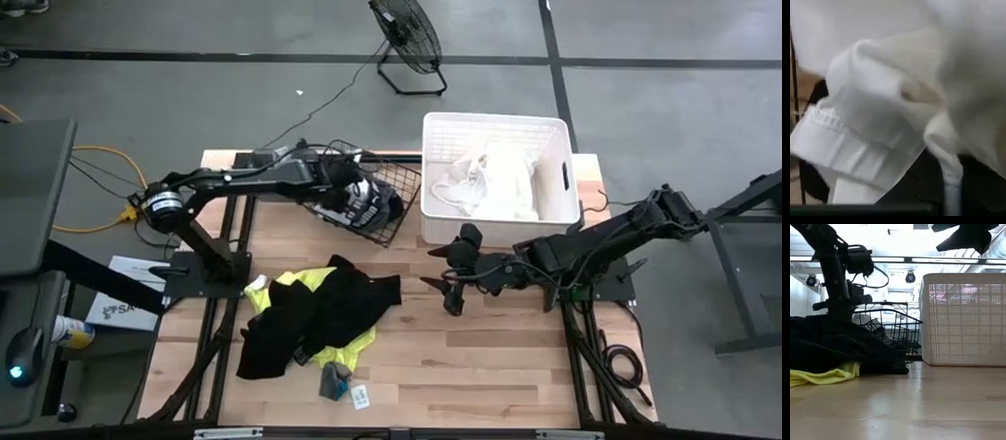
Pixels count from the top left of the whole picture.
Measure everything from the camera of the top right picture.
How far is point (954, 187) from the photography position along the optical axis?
0.241ft

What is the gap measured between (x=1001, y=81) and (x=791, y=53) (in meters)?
0.172

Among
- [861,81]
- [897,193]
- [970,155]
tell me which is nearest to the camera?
[897,193]

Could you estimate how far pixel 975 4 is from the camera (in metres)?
0.089

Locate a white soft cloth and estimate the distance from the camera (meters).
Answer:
(994,76), 0.090 meters

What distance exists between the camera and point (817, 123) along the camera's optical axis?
0.123m

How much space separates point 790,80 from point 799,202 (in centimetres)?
9.7

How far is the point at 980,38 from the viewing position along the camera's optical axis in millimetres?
88

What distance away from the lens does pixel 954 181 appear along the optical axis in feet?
0.242

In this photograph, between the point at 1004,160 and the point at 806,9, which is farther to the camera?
the point at 806,9

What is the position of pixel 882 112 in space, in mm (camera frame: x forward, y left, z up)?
(109, 6, -2)

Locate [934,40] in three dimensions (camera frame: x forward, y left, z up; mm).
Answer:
(107, -16, 30)

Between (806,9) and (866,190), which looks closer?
(866,190)

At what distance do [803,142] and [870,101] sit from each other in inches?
1.65

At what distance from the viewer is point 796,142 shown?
124mm

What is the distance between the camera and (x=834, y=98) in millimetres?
118

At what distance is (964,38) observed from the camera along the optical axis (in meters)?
0.089

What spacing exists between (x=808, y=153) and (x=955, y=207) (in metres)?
0.078
